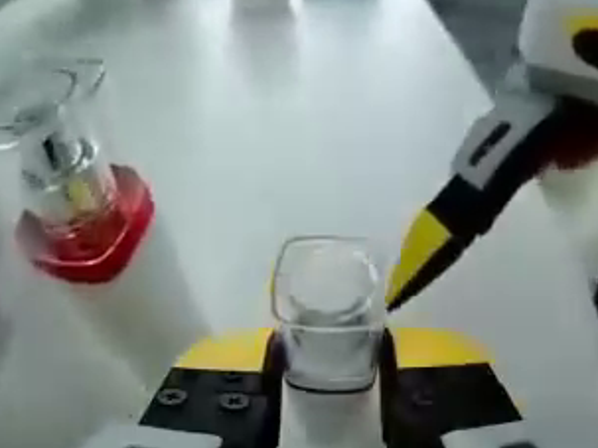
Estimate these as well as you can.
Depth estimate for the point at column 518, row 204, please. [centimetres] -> 27.7 cm
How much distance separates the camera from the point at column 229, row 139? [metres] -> 0.353 m
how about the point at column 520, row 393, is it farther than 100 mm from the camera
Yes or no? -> yes
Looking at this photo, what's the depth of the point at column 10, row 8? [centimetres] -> 85.9 cm
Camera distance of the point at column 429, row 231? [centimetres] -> 18.2 cm
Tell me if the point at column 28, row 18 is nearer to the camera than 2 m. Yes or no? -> yes
